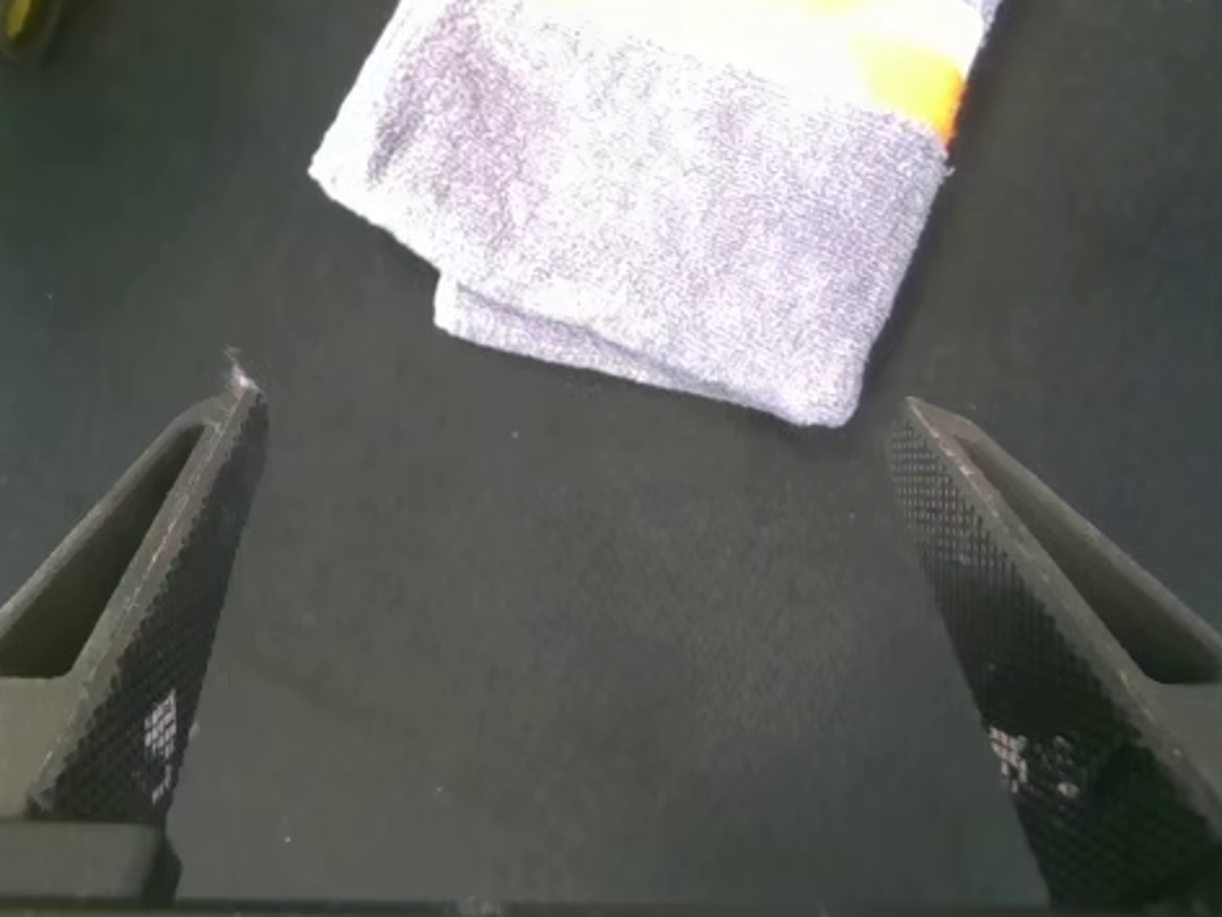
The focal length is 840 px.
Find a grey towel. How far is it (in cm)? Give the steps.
Location: (664, 180)
Edge pixels: (364, 70), (929, 212)
Span in the image = √((929 − 364)² + (212 − 70)²) = 583 px
Actual span ≈ 16.7 cm
Distance = focal length × actual span ÷ span in the image = 840 × 16.7 ÷ 583 = 24.1 cm
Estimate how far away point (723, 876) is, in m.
0.29
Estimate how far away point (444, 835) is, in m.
0.31
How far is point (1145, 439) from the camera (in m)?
0.27
